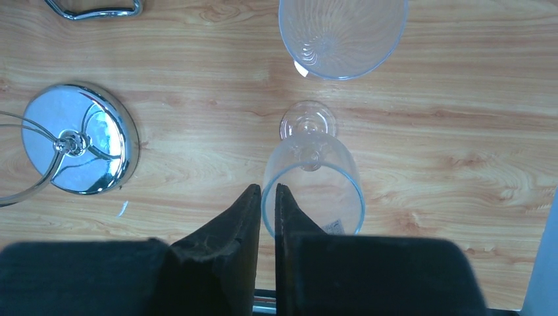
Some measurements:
- From where this photo was taken, how far away is point <126, 148> (centimetres)? Tell me briefly.
- About 34.6 cm.
- Based on this photo, what's the distance between point <300, 217> and point <200, 115> (centimetres)? Tell me briefly.
- That's roughly 27.8 cm.
- Quick one: point <300, 217> nearer the lens than point <200, 115>? (Y/N)
- Y
- How far is point <409, 28> from where the picture was taken (centimetres)? Tell me briefly.
- Approximately 30.1 cm.
- How far does point <155, 191> lie from the point of view of this shot (centimetres)? Tell me briefly.
- I'd estimate 37.8 cm.
- From the camera, how far is point <450, 26> (centimetres)? Tell me briefly.
- The depth is 29.6 cm.
